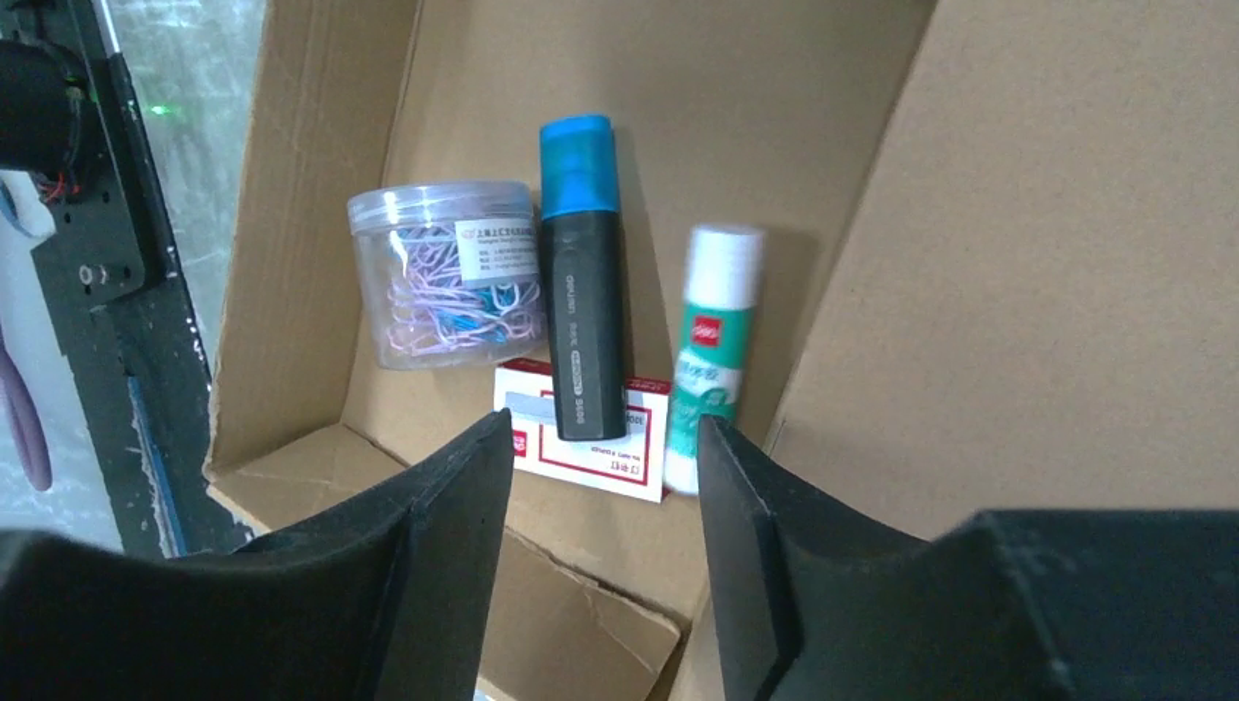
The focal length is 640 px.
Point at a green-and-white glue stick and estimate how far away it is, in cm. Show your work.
Position in the image: (725, 247)
Edges: (678, 355), (744, 363)
Size in pixels = sqrt((744 - 678)^2 + (363 - 355)^2) = 66 px
True size: about 1.9 cm
Distance = focal length * true size / size in pixels = 640 * 1.9 / 66 = 18.4 cm
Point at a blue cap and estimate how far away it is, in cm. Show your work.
Position in the image: (579, 139)
Edges: (572, 117), (581, 210)
Size in pixels = sqrt((581 - 572)^2 + (210 - 117)^2) = 93 px
True size: about 3.1 cm
Distance = focal length * true size / size in pixels = 640 * 3.1 / 93 = 21.3 cm
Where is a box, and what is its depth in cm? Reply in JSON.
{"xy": [612, 466], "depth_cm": 21.5}
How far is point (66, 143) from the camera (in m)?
0.317
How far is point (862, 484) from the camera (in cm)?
14.4
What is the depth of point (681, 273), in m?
0.212
